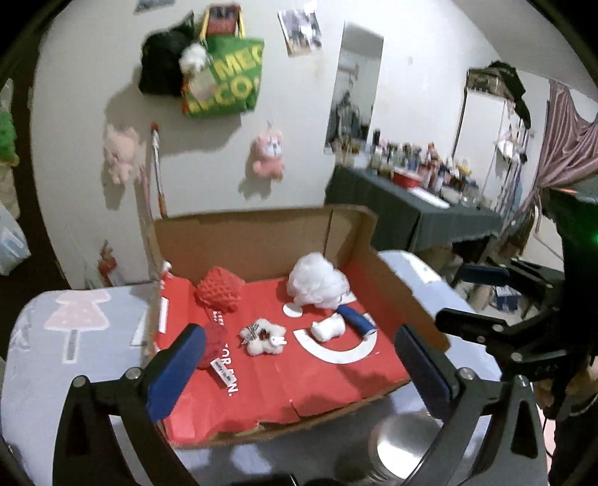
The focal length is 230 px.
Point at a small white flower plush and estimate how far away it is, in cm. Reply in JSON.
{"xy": [262, 337], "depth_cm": 29.3}
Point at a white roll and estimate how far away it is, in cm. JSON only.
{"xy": [329, 327], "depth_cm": 31.2}
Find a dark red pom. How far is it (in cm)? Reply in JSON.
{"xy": [211, 344], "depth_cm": 25.2}
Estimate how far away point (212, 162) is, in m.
1.007
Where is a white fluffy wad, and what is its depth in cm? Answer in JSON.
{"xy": [318, 282], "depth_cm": 34.1}
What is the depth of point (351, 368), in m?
0.280
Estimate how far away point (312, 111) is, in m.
1.029
